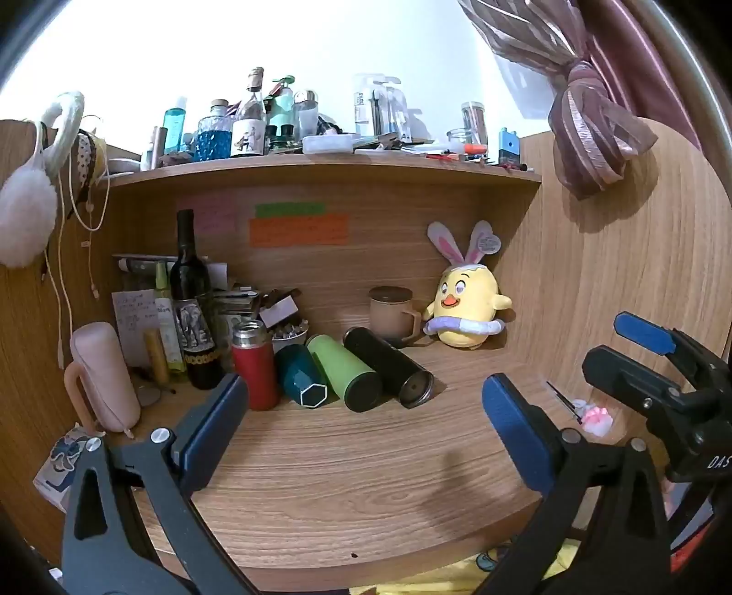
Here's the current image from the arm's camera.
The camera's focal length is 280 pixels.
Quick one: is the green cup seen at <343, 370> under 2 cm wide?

No

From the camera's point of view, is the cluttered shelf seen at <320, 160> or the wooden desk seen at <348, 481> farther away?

The cluttered shelf

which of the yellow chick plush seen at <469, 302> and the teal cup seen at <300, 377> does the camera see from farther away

The yellow chick plush

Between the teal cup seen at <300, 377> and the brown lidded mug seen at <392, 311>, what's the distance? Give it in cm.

~24.4 cm

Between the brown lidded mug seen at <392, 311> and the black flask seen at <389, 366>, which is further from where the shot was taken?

The brown lidded mug

